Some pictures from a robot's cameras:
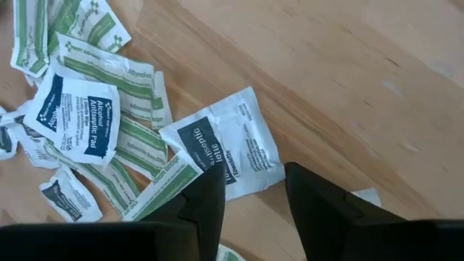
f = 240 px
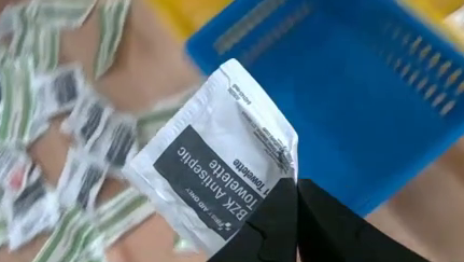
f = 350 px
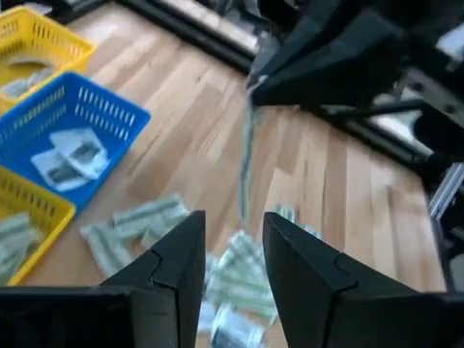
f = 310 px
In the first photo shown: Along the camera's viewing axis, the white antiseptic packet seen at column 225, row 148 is one hundred nineteen millimetres out.
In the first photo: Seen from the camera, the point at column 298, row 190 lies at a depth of eighty-seven millimetres.
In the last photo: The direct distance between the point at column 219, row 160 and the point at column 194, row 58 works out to two hundred forty-nine millimetres.
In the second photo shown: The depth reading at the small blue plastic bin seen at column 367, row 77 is two hundred thirty-five millimetres.
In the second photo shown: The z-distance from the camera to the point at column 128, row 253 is two hundred sixty-seven millimetres.
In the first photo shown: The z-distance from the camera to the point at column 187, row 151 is one hundred twenty-eight millimetres.
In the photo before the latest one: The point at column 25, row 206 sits three hundred twelve millimetres from the camera.
